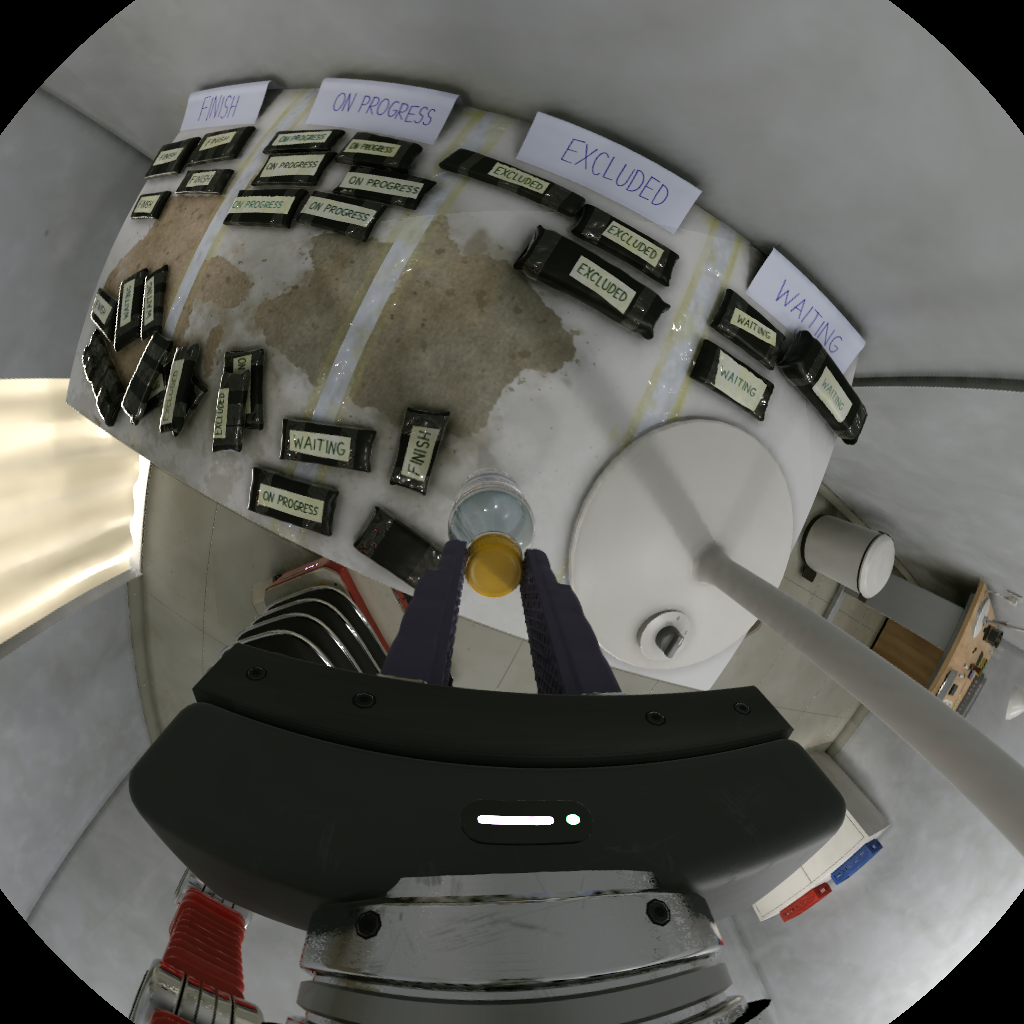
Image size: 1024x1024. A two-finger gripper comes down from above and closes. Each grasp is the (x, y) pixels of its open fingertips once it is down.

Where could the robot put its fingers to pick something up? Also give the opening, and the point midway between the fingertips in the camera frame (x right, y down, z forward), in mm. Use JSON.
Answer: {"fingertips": [[723, 408], [739, 356]], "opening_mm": 72, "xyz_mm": [263, -156, 389]}

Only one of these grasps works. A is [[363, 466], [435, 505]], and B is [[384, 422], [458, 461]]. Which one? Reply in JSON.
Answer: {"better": "B", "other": "blocked"}

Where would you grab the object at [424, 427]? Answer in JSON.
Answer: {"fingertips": [[391, 439], [448, 457]]}

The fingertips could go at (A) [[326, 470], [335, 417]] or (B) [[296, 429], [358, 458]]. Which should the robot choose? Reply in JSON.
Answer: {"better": "A", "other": "too_narrow"}

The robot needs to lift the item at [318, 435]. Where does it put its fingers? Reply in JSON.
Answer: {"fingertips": [[324, 473], [332, 413]]}

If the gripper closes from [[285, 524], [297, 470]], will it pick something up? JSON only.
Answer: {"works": true}

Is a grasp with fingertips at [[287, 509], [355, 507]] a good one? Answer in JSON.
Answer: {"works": false, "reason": "finger_hits_object"}

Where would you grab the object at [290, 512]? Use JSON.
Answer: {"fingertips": [[289, 529], [298, 468]]}

